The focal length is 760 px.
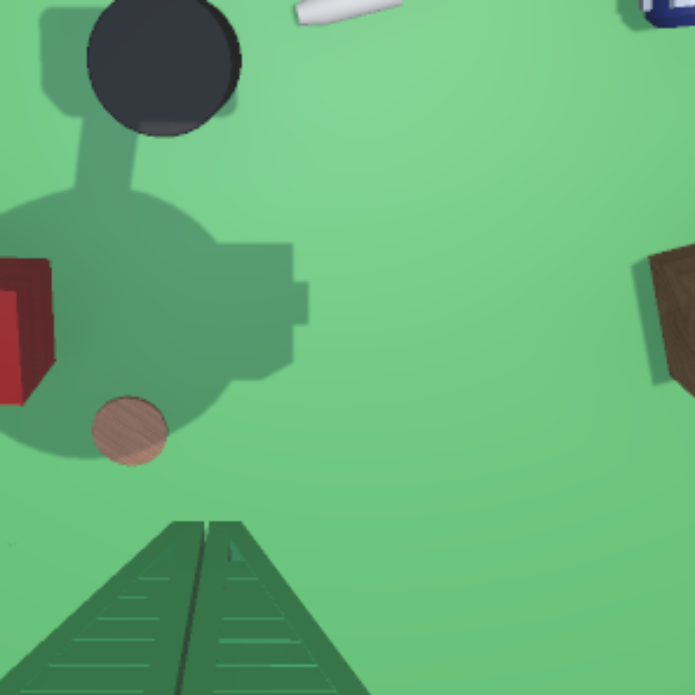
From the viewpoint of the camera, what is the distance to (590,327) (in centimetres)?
23.9

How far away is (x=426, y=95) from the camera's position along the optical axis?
20.8 cm

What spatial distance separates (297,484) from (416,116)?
4.85 inches

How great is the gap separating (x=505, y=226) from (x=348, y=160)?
0.050m

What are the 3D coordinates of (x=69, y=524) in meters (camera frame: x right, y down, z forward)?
(-0.093, 0.058, 0.255)

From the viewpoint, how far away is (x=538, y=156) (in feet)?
0.711

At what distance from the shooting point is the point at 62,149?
0.206 metres

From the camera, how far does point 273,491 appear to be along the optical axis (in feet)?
0.836

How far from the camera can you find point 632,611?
28.1 cm

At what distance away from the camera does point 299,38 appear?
7.84 inches

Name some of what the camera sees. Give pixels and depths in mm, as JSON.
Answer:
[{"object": "cylinder", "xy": [163, 62], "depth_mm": 172}, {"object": "coin", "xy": [130, 430], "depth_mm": 241}]

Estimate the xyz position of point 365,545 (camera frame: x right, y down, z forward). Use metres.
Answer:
(0.005, 0.065, 0.265)

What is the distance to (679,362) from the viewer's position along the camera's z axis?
0.769ft
